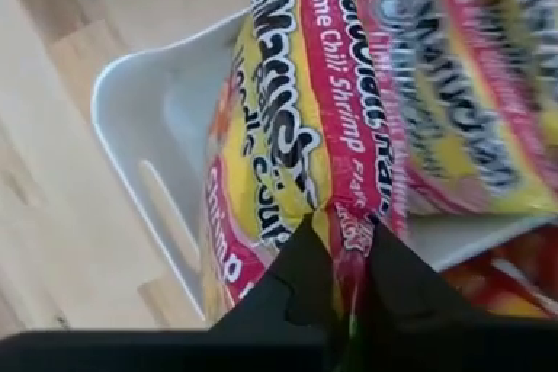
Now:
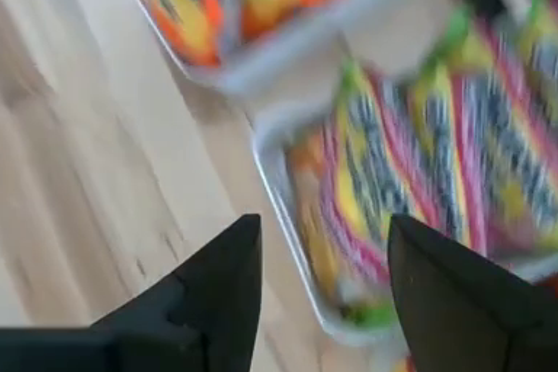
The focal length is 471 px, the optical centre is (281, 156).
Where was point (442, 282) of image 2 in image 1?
on the gripper
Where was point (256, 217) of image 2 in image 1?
on the gripper
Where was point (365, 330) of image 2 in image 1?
hidden
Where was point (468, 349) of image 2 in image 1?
on the gripper
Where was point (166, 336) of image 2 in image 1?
on the gripper
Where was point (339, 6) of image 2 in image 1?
out of view
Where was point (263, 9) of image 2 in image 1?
out of view
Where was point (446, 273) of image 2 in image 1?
on the gripper
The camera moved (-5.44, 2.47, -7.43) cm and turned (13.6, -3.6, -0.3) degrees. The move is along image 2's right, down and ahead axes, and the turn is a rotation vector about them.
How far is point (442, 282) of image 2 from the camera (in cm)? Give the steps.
In image 1: it moves with the camera, so can't triangulate
Depth ≈ 7.4 cm
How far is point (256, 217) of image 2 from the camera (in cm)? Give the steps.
In image 1: it moves with the camera, so can't triangulate
Depth ≈ 10.2 cm
